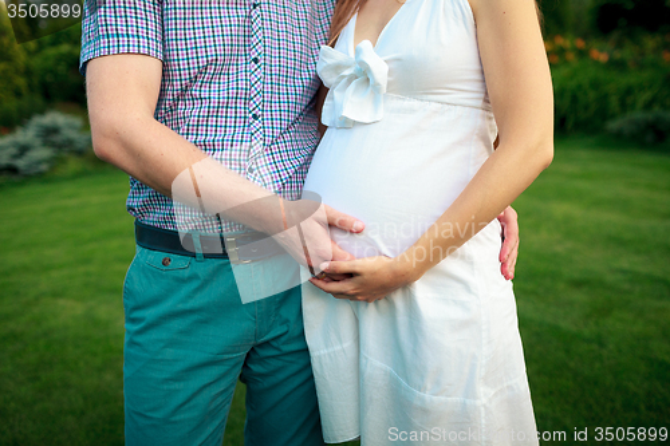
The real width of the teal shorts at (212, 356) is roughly 0.426 m.
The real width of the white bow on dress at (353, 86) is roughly 0.154 m.
